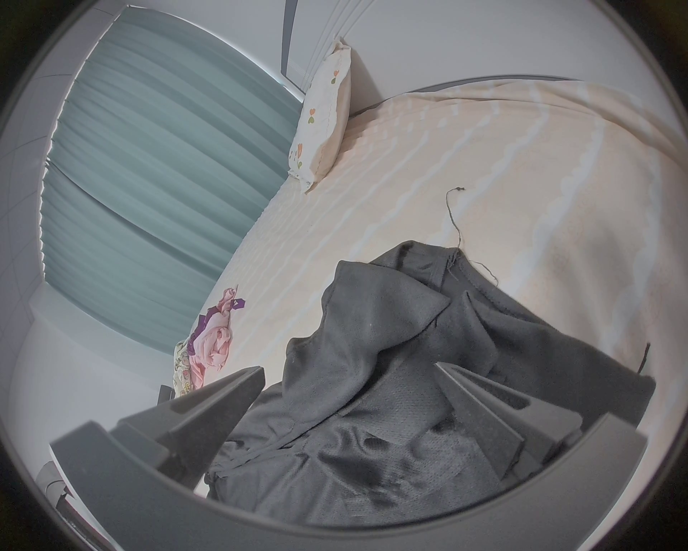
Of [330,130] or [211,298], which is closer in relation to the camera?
[330,130]

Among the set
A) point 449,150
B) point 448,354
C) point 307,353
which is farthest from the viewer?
point 449,150

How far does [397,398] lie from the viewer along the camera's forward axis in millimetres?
98

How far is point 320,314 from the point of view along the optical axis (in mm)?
222

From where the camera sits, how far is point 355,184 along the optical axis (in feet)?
1.057

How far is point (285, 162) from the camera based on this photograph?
4.141 ft

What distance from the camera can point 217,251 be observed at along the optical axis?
1444 mm

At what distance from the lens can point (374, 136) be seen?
383 mm

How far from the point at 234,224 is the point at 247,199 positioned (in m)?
0.243

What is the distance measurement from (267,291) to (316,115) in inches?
18.78

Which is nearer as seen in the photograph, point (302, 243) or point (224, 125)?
point (302, 243)

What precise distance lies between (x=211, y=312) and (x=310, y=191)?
49.0 centimetres

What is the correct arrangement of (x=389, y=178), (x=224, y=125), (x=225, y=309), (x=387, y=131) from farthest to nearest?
1. (x=224, y=125)
2. (x=225, y=309)
3. (x=387, y=131)
4. (x=389, y=178)

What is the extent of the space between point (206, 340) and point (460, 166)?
618 mm

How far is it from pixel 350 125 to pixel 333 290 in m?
0.654

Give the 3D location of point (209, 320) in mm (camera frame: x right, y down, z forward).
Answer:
(-416, 138, 494)

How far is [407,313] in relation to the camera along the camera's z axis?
117 mm

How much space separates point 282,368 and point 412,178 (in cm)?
30.4

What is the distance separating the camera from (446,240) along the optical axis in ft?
0.490

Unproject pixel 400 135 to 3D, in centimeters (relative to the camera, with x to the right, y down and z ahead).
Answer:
(11.3, -27.2, 30.0)

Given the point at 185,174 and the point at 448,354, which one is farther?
the point at 185,174

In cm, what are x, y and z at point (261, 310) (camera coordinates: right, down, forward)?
(-16.7, 7.0, 35.8)

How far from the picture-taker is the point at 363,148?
15.43 inches
